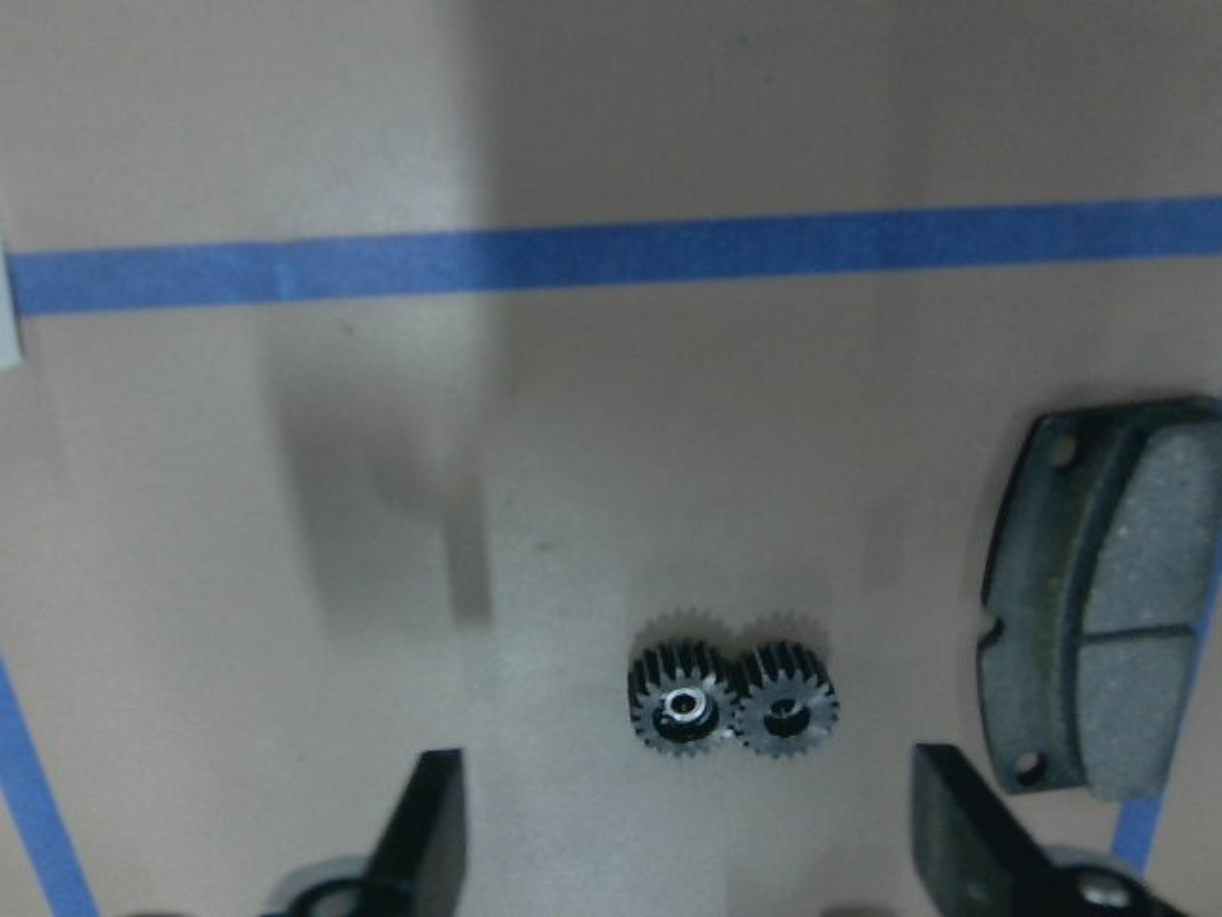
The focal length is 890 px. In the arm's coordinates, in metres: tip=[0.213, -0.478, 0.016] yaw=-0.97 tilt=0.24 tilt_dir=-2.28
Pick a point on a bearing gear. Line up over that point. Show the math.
Bearing gear: pixel (682, 728)
Where the gripper would land: (673, 721)
Offset right in the image ≈ 0.002 m
Offset up in the image ≈ -0.003 m
Image right, in the arm's axes = (cos(yaw), sin(yaw)) = (cos(-0.97), sin(-0.97)) = (0.565, -0.825)
Image up, in the arm's axes = (-sin(yaw), cos(yaw)) = (0.825, 0.565)
Move = offset right × image right + offset up × image up = 0.002 × (0.565, -0.825) + (-0.003) × (0.825, 0.565) = (-0.001, -0.003) m
New position = tip + move = (0.213, -0.478) + (-0.001, -0.003) = (0.212, -0.481) m
Distance to move = √((-0.001)² + (-0.003)²) = 0.003 m
Lined up before moving (within 0.02 m)? 0.003 < 0.02, so yes
